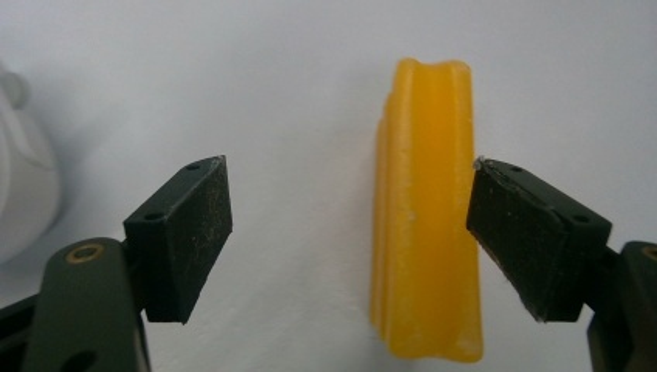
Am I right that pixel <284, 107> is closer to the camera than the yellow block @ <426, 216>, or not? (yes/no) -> no
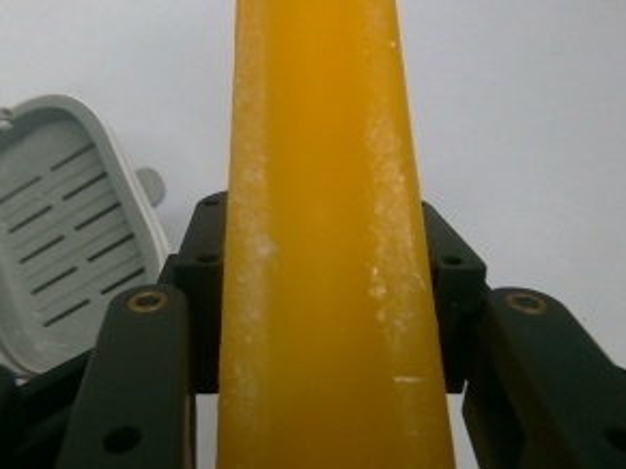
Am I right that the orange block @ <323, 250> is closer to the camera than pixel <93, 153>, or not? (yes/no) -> yes
